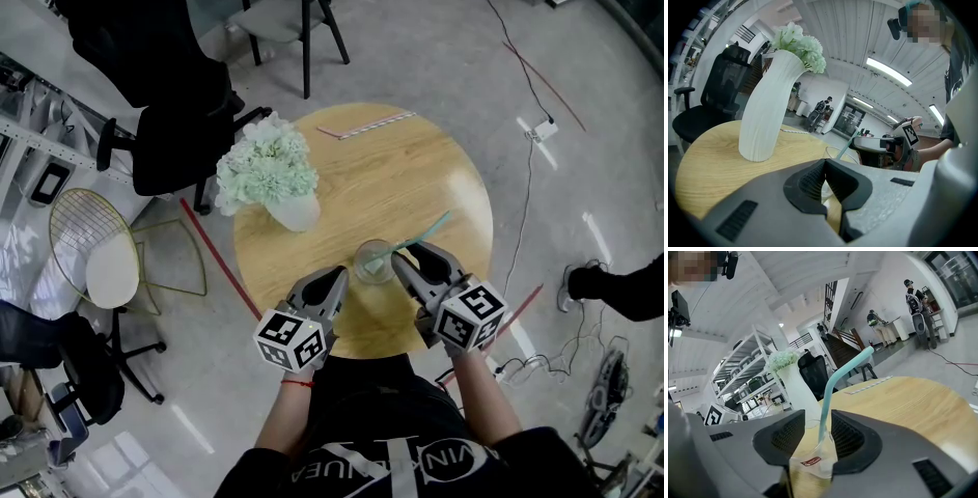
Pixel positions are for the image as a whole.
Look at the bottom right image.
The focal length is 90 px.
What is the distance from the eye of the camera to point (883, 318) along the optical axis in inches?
102.10

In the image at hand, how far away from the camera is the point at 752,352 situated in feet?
3.901

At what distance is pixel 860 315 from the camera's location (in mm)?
3669

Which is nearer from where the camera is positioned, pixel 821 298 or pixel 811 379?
pixel 811 379

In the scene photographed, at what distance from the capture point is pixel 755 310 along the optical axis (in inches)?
54.53

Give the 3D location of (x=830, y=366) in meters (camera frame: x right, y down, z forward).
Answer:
(0.322, -0.342, 3.830)

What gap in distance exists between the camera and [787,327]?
20.145ft

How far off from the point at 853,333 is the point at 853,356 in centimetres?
103.2

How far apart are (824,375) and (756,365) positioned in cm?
119.6

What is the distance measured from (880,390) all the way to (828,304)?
5.656 m

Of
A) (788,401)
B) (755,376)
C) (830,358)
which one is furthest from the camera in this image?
(830,358)

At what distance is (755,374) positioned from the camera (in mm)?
1668

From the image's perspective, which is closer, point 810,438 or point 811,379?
point 810,438

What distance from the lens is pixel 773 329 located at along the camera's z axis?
146.9cm

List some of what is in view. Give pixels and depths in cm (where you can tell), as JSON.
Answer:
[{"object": "clear cup", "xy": [815, 452]}, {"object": "teal straw", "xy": [829, 393], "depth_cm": 9.3}]

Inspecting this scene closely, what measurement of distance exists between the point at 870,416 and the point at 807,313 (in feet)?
26.253

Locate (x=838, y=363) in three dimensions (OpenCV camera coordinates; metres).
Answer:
(0.684, -0.497, 3.834)

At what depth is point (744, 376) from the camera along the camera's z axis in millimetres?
1334
